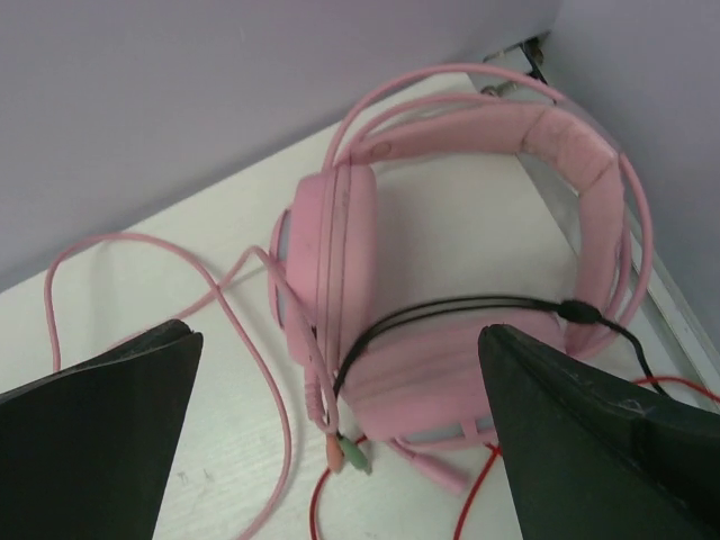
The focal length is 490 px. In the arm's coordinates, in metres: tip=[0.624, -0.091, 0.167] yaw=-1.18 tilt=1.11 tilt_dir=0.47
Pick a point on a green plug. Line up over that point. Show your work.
Green plug: pixel (354, 455)
Going straight down, the gripper lands at: (362, 344)
Error right in the image ≈ -0.015 m
Error up in the image ≈ -0.057 m
Image right, in the arm's axes = (cos(yaw), sin(yaw)) = (cos(-1.18), sin(-1.18)) = (0.381, -0.925)
Image up, in the arm's axes = (-sin(yaw), cos(yaw)) = (0.925, 0.381)
Move = error right × image right + error up × image up = -0.015 × (0.381, -0.925) + (-0.057) × (0.925, 0.381) = (-0.058, -0.008) m
Target = tip + move = (0.624, -0.091) + (-0.058, -0.008) = (0.566, -0.099) m
Distance to move = √((-0.058)² + (-0.008)²) = 0.059 m
Lined up already (within 0.02 m)? 0.059 ≥ 0.02, so no
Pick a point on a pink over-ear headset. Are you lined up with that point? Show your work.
Pink over-ear headset: pixel (414, 390)
Going straight down, the gripper lands at: (362, 344)
Error right in the image ≈ 0.022 m
Error up in the image ≈ -0.020 m
Image right, in the arm's axes = (cos(yaw), sin(yaw)) = (cos(-1.18), sin(-1.18)) = (0.381, -0.925)
Image up, in the arm's axes = (-sin(yaw), cos(yaw)) = (0.925, 0.381)
Move = error right × image right + error up × image up = 0.022 × (0.381, -0.925) + (-0.020) × (0.925, 0.381) = (-0.010, -0.028) m
Target = tip + move = (0.624, -0.091) + (-0.010, -0.028) = (0.614, -0.119) m
Distance to move = √((-0.010)² + (-0.028)²) = 0.030 m
Lined up (within 0.02 m)? 0.030 ≥ 0.02, so no
